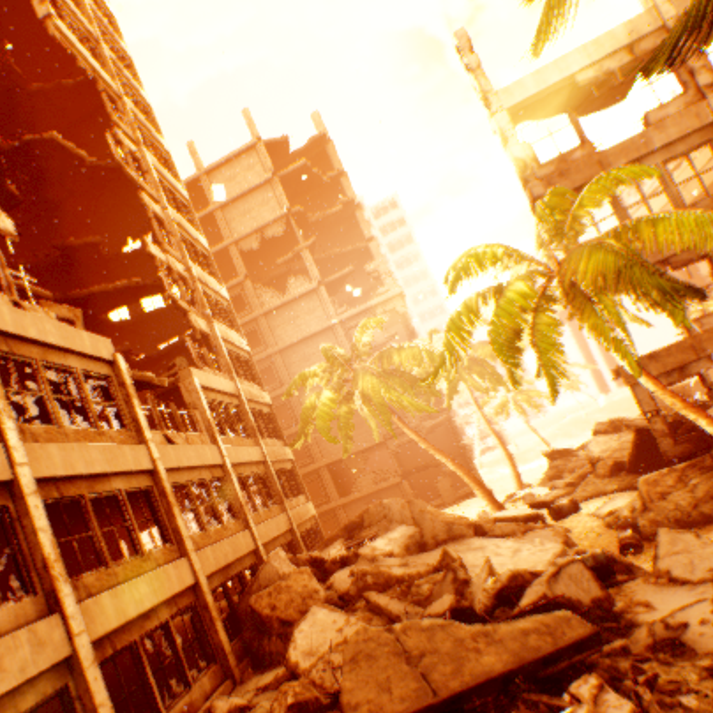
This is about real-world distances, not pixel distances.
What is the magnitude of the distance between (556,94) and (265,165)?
29034 millimetres

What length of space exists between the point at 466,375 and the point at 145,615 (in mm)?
23252

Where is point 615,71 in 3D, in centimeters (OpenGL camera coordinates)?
(735, 814, -1940)

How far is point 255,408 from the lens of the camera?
2574cm

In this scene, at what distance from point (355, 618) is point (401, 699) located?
13.3 ft

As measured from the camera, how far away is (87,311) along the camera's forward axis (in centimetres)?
2441

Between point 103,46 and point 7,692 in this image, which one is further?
point 103,46

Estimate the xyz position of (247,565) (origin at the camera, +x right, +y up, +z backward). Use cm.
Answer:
(-340, -655, -1664)

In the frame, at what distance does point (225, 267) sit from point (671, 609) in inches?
1705

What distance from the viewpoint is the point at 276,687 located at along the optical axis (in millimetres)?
11204

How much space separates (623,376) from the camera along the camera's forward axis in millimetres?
18016

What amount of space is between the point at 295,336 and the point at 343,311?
13.1 ft

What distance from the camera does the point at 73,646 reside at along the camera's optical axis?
793 cm

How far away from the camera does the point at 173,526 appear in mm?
13102

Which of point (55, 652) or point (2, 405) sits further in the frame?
point (2, 405)

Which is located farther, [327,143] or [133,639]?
[327,143]

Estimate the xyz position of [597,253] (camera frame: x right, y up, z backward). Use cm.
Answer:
(442, 182, -1188)

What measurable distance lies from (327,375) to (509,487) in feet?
56.3

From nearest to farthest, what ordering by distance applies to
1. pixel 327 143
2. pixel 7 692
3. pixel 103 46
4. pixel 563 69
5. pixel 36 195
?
1. pixel 7 692
2. pixel 563 69
3. pixel 36 195
4. pixel 103 46
5. pixel 327 143

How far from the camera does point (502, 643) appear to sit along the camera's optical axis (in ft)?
26.8

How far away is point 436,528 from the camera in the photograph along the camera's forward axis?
54.8 feet

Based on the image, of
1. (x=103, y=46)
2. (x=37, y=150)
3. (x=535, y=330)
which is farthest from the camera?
(x=103, y=46)

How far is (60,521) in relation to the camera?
17.3m
